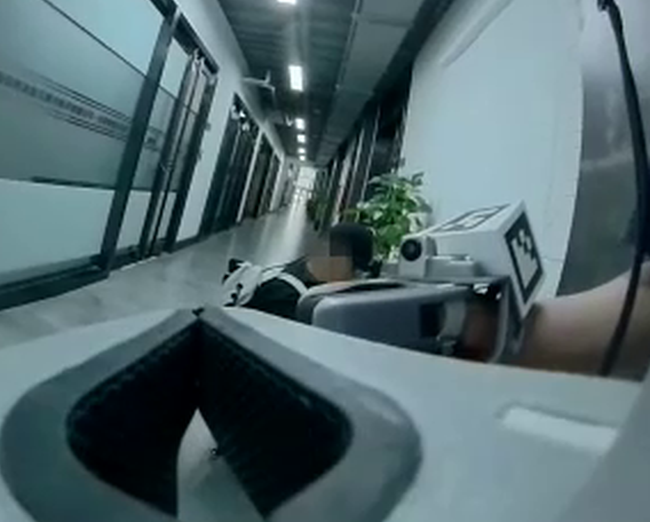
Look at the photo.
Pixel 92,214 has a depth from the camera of 2.28 m.
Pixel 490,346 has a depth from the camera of 0.24 m.
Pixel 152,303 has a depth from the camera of 2.62 m.
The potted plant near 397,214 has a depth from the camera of 2.75 m.
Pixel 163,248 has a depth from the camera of 3.91 m.
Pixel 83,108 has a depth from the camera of 1.72 m.
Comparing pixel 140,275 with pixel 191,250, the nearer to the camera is pixel 140,275.
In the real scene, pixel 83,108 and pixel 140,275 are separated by 1.77 m, point to point.
